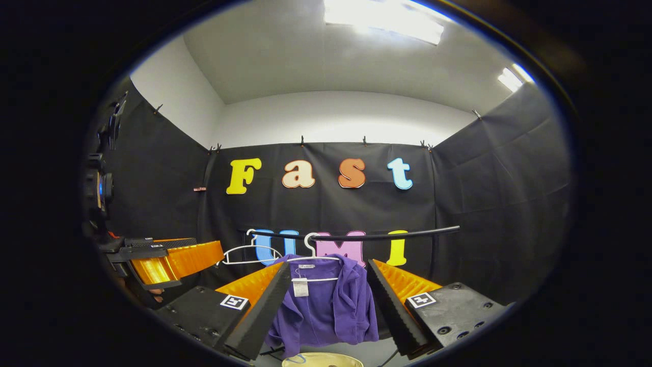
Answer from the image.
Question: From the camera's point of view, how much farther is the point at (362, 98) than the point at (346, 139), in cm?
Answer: 57.5

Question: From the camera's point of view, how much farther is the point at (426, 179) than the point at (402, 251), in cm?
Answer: 16.8

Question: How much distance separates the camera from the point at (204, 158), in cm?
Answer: 104.3

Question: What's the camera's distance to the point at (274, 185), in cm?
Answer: 106.7

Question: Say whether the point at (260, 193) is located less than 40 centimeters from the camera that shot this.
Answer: no

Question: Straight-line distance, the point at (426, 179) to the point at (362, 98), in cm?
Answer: 154.0

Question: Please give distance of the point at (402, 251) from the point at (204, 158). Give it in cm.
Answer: 172.1

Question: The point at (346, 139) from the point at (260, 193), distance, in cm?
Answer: 82.9

